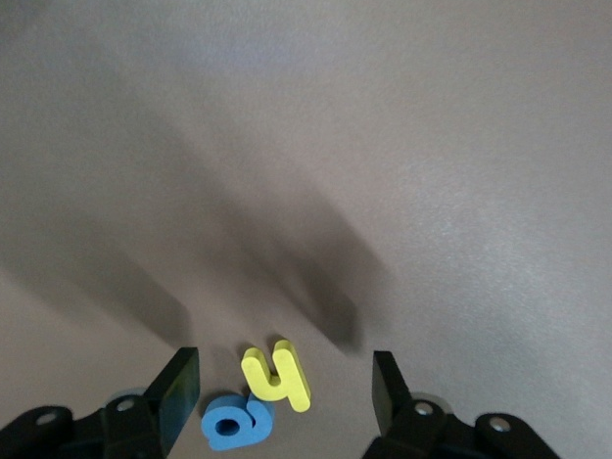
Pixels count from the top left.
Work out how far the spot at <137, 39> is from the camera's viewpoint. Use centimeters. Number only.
13.6
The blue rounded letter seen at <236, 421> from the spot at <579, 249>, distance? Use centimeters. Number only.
16.9
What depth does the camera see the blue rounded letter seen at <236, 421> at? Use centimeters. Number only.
17.9
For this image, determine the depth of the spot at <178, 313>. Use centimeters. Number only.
16.5
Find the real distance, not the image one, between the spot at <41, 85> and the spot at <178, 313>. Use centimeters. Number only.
10.2
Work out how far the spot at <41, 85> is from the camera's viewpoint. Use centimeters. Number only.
14.1
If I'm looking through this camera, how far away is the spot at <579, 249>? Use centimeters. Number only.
15.3
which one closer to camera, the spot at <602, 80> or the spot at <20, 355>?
spot at <602, 80>
